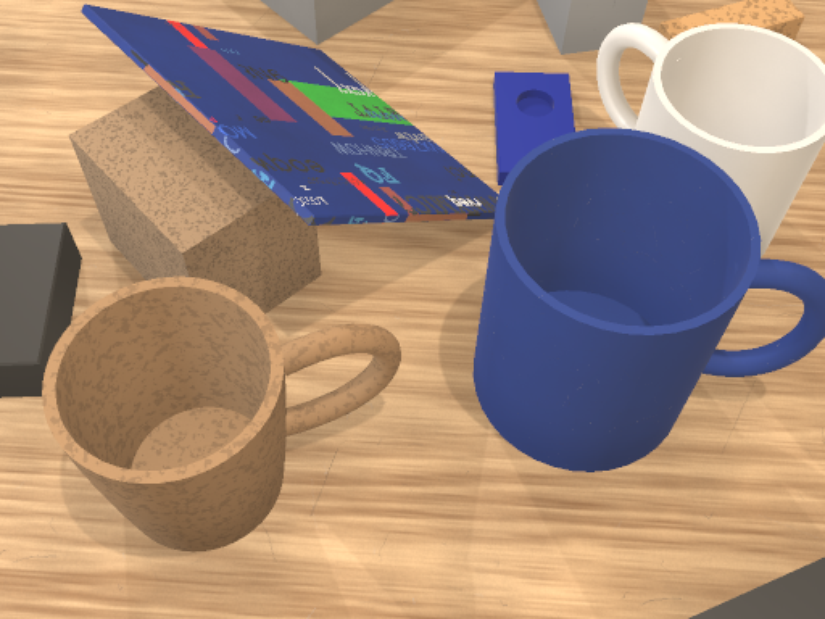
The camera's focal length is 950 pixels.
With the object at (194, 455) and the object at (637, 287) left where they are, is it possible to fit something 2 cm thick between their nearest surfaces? Yep.
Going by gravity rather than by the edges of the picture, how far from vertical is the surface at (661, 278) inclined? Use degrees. 0°.
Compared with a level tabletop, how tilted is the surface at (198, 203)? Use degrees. 0°.
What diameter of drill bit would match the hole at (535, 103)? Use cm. 2 cm.
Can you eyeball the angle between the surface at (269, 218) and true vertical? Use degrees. 0°.
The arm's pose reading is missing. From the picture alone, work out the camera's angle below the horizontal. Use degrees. 56°.
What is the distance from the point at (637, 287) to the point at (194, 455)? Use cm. 18 cm.
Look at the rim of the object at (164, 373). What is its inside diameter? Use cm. 6 cm.
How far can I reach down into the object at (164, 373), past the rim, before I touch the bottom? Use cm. 7 cm.
